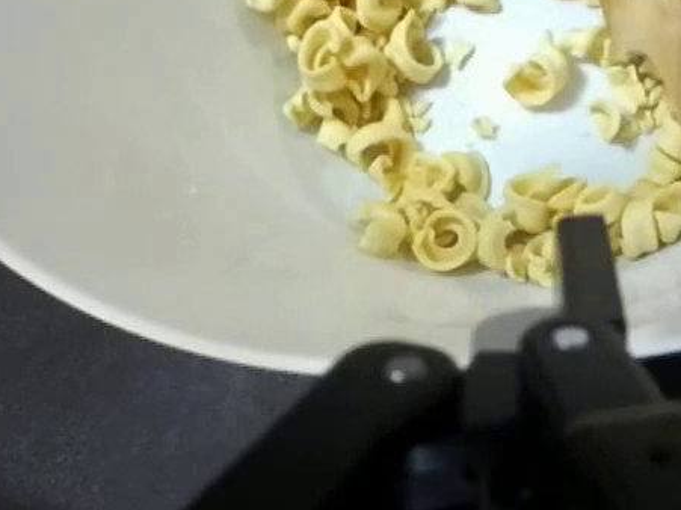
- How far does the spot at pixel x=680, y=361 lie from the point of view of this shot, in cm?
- 34.0 cm
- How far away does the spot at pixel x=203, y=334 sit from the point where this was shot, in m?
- 0.214 m
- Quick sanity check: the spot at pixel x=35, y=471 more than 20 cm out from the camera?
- Yes
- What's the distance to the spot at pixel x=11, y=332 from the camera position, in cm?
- 42.0 cm
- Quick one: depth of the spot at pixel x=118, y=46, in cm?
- 33.5 cm
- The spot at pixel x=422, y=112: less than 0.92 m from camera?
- Yes
